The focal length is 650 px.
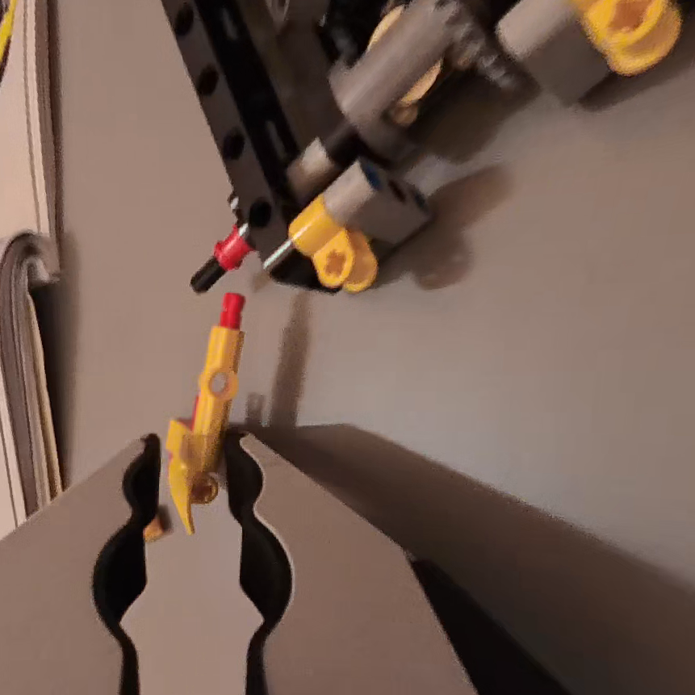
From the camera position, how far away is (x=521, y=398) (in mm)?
124

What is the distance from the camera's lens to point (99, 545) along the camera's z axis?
0.287 feet

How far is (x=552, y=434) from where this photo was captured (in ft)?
0.394

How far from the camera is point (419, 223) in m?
0.135

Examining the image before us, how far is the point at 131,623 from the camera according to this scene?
174mm

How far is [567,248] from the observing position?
125mm

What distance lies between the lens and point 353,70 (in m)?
0.123

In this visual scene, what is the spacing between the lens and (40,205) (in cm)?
21.3

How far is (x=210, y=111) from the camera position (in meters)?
0.141
